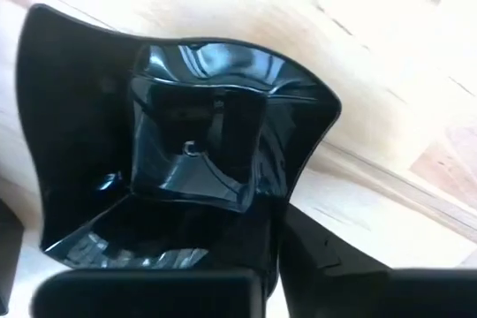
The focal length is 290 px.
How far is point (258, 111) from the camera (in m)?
0.106
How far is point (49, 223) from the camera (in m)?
0.122
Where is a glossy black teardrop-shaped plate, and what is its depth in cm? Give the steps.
Location: (176, 126)
Edge pixels: (24, 130), (295, 180)
Apparent size = sqrt((295 - 24)^2 + (180 - 130)^2) = 276 px
Physical size ≈ 11.2 cm
Distance from the camera = focal length * physical size / apparent size = 290 * 11.2 / 276 = 11.8 cm
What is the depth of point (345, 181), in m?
0.123
